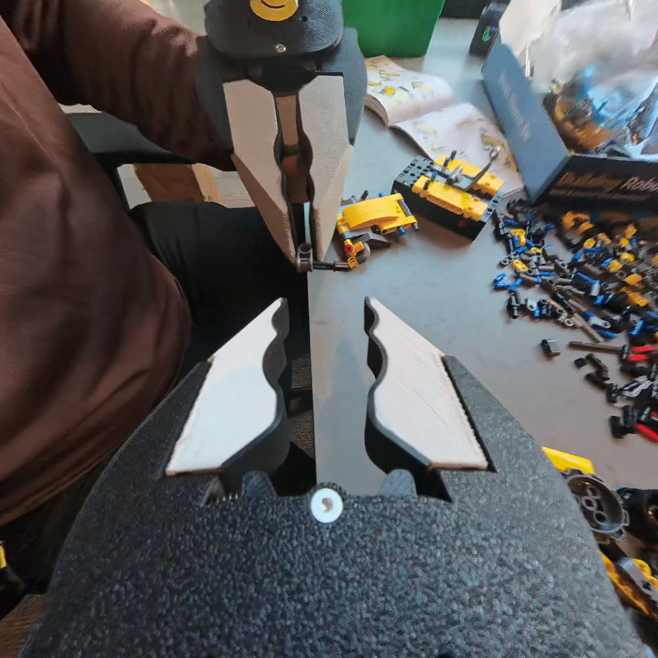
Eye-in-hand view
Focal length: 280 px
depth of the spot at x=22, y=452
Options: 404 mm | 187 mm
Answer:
187 mm
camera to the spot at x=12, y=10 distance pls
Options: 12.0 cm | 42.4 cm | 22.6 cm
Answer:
22.6 cm
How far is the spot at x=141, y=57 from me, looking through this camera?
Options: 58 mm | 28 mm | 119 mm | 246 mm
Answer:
246 mm
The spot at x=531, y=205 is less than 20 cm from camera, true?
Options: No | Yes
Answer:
No
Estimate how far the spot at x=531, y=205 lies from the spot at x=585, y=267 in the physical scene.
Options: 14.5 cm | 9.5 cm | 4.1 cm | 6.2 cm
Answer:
9.5 cm
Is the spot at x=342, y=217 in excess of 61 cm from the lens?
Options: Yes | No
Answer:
No
